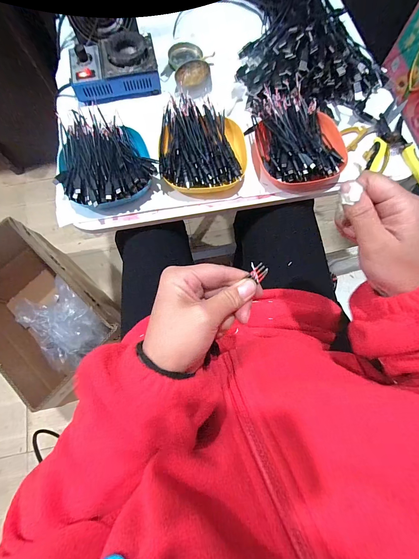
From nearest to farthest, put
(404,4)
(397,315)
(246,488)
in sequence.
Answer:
(246,488), (397,315), (404,4)

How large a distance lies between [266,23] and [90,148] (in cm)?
43.7

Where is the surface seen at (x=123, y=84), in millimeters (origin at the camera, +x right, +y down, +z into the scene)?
(-150, -340, 471)

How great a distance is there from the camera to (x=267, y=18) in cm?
53.1

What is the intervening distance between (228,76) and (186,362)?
0.54 meters

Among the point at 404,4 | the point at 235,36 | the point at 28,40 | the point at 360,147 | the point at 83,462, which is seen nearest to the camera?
the point at 83,462

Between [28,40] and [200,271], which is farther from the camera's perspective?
[28,40]

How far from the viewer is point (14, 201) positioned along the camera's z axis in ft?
3.46

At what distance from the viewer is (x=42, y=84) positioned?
76.3 centimetres

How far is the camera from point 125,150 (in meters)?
0.43

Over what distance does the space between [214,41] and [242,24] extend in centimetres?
6.9

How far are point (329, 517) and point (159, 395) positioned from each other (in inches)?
5.12

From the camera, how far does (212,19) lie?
55.3 centimetres

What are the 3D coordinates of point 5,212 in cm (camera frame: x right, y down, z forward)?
(-77.0, -25.5, 102.0)

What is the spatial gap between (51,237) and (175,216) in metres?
0.72

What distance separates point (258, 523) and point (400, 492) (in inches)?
3.63

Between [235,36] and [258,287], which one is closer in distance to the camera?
[258,287]

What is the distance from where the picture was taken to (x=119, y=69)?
0.46 metres

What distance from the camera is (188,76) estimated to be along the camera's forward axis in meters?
0.48

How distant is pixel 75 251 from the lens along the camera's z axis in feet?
3.19

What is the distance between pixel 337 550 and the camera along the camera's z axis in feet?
0.51

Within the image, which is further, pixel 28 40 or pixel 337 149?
pixel 28 40

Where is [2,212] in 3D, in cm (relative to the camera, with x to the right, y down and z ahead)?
(-78.4, -25.5, 102.2)
